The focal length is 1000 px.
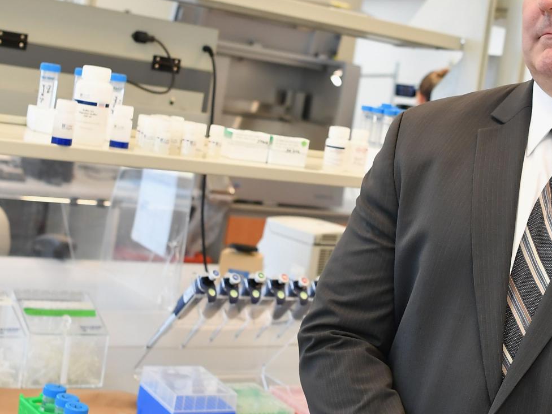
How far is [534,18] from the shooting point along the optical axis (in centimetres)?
131

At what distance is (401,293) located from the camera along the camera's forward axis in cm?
144

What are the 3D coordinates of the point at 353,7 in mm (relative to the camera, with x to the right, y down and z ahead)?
(536, -1376, 6808)

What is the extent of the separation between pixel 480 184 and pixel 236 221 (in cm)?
412

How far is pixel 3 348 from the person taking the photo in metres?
2.15

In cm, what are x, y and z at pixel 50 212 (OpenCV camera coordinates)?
(-65, 1, 302)

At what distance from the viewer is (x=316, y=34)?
19.4 feet

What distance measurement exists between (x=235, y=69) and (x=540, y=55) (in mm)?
4506

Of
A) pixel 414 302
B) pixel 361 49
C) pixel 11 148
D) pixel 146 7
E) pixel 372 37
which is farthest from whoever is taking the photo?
pixel 361 49

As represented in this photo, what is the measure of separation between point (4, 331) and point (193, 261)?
3.60 ft

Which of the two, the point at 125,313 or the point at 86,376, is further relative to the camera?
the point at 125,313

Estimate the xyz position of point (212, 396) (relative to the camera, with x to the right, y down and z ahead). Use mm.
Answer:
(-119, 364, 1978)

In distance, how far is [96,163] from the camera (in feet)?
6.16

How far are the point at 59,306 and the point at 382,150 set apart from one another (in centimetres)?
106

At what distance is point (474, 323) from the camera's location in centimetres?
132

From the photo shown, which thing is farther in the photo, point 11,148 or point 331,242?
point 331,242

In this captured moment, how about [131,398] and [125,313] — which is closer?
[131,398]

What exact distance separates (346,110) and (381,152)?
460cm

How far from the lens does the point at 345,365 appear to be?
55.8 inches

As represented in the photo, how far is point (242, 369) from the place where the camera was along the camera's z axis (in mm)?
2429

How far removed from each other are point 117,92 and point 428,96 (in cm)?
140

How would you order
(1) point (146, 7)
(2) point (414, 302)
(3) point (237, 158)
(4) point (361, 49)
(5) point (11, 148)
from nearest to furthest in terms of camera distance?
(2) point (414, 302)
(5) point (11, 148)
(3) point (237, 158)
(1) point (146, 7)
(4) point (361, 49)

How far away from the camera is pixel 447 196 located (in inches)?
54.2
